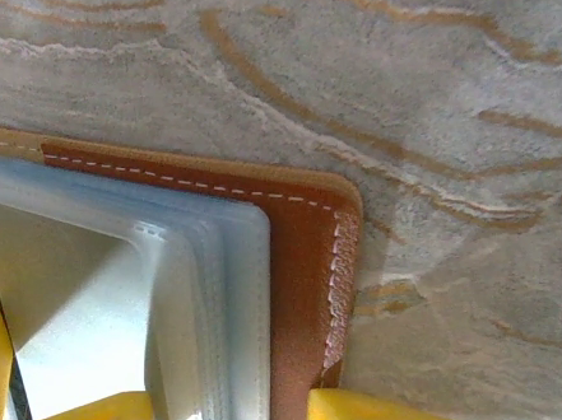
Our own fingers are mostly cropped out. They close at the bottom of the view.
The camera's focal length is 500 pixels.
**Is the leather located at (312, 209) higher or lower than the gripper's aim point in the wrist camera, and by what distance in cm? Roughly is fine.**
up by 4 cm

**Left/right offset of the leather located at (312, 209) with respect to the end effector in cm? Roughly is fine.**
right by 1 cm

